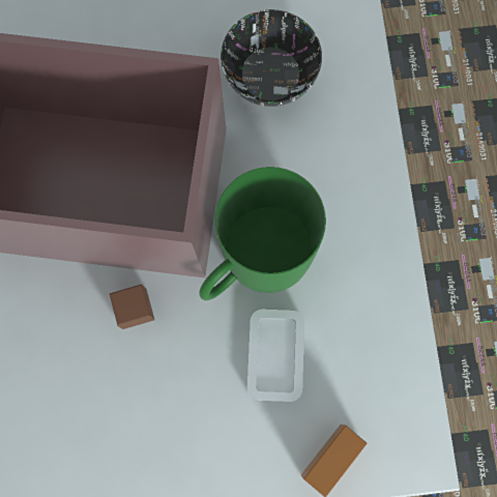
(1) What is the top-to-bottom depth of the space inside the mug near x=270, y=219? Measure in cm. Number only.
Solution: 12
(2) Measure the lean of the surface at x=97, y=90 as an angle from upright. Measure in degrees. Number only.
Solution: 0
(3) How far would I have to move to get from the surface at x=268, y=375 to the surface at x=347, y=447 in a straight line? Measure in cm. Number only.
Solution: 11
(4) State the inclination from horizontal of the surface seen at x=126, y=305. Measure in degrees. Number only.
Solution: 0
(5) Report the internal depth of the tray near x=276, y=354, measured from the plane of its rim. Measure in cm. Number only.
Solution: 1
